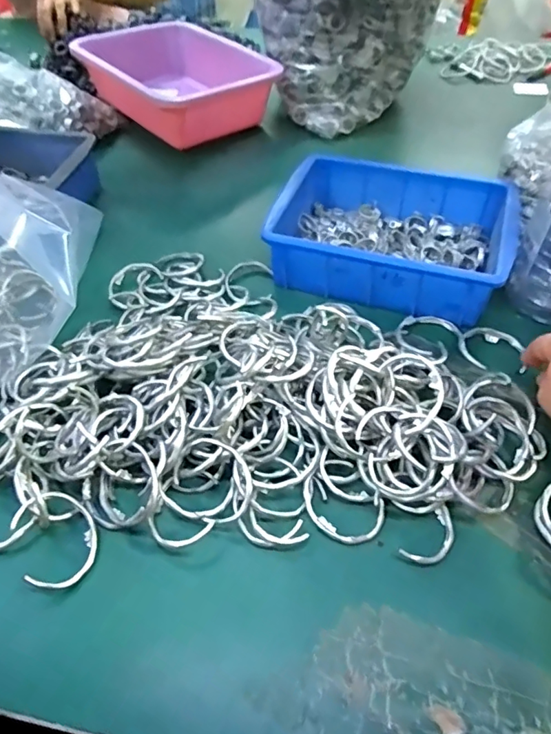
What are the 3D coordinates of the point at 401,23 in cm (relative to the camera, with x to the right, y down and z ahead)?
(18.0, -48.8, 71.6)

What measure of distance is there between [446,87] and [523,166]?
0.45 m

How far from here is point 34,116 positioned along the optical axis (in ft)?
2.27

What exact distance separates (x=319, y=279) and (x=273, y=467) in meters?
0.22

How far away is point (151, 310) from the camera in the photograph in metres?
0.51

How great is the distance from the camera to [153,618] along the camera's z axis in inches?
13.80

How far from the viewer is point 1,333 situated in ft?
1.50

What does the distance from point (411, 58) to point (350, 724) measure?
82.9cm

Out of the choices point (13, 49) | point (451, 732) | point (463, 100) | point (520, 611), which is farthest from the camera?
point (13, 49)

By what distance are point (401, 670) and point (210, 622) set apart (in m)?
0.13

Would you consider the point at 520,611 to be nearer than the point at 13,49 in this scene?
Yes

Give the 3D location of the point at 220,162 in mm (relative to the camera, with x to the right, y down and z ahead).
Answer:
(-85, -313, 770)

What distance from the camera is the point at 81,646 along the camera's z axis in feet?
1.11

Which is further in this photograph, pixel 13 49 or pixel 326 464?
pixel 13 49

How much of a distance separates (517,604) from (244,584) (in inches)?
7.43

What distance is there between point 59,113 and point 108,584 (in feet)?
2.12

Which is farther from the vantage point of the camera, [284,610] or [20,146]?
[20,146]

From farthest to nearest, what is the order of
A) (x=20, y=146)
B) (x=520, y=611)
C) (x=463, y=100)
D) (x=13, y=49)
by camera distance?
(x=13, y=49), (x=463, y=100), (x=20, y=146), (x=520, y=611)

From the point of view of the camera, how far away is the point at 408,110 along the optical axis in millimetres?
927

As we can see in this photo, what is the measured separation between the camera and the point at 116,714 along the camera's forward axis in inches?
12.33

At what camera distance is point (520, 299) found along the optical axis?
0.53 metres

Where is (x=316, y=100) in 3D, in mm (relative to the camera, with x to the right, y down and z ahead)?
(63, -413, 780)

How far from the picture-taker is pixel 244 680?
0.32m
